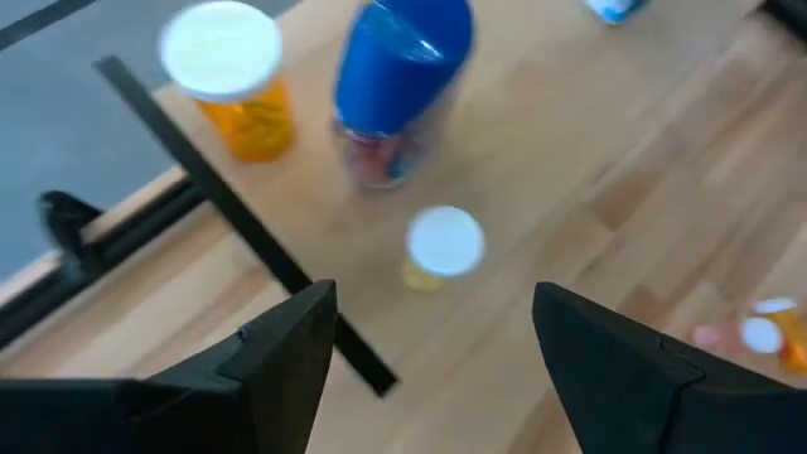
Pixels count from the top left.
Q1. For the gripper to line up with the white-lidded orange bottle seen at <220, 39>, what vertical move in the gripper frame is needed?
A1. up: 7.1 centimetres

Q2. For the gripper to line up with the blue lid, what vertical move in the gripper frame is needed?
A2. up: 6.6 centimetres

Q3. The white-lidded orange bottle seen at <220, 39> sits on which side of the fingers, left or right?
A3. left

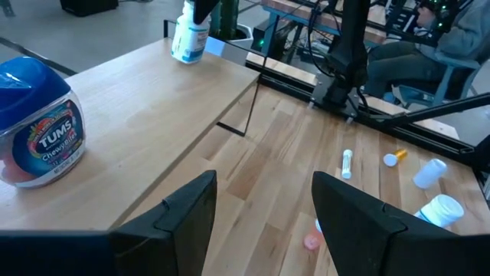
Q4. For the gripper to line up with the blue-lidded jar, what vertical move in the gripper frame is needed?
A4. up: 1.1 centimetres

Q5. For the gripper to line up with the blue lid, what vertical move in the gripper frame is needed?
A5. up: 3.3 centimetres

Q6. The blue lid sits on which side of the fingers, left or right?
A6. left

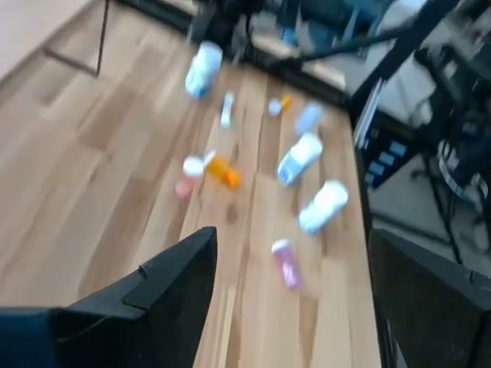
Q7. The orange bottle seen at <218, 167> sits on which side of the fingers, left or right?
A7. left

